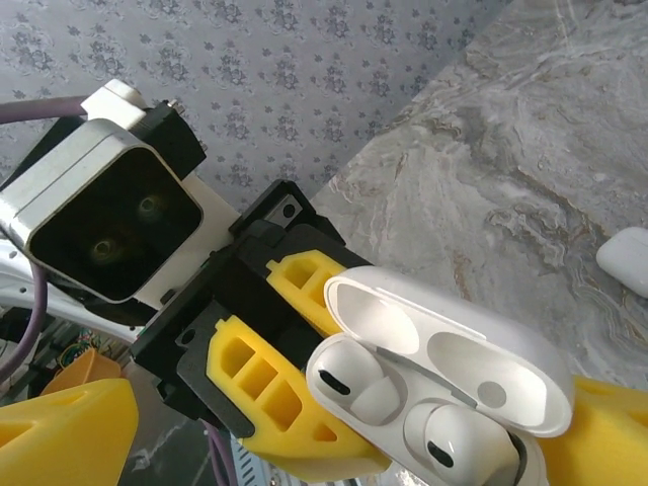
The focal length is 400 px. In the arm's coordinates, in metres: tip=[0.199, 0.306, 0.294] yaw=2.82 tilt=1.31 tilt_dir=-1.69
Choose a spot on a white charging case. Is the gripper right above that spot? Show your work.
White charging case: at (447, 349)
Where the gripper would land: (329, 393)
Gap right in the image ≈ 0.030 m
Gap up in the image ≈ 0.003 m
Image right, in the arm's axes = (cos(yaw), sin(yaw)) = (cos(2.82), sin(2.82)) = (-0.949, 0.316)
Image up, in the arm's axes = (-sin(yaw), cos(yaw)) = (-0.316, -0.949)
Move = gap right × image right + gap up × image up = 0.030 × (-0.949, 0.316) + 0.003 × (-0.316, -0.949) = (-0.029, 0.007) m
Goal = tip + move = (0.199, 0.306) + (-0.029, 0.007) = (0.170, 0.313) m
Distance to move = √((-0.029)² + 0.007²) = 0.030 m
Lined up (within 0.02 m)? 0.030 ≥ 0.02, so no
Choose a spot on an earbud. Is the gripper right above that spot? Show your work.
Earbud: at (469, 450)
Where the gripper would land: (329, 393)
Gap right in the image ≈ 0.028 m
Gap up in the image ≈ -0.016 m
Image right, in the arm's axes = (cos(yaw), sin(yaw)) = (cos(2.82), sin(2.82)) = (-0.949, 0.316)
Image up, in the arm's axes = (-sin(yaw), cos(yaw)) = (-0.316, -0.949)
Move = gap right × image right + gap up × image up = 0.028 × (-0.949, 0.316) + (-0.016) × (-0.316, -0.949) = (-0.022, 0.024) m
Goal = tip + move = (0.199, 0.306) + (-0.022, 0.024) = (0.177, 0.330) m
Distance to move = √((-0.022)² + 0.024²) = 0.033 m
Lined up (within 0.02 m)? 0.033 ≥ 0.02, so no
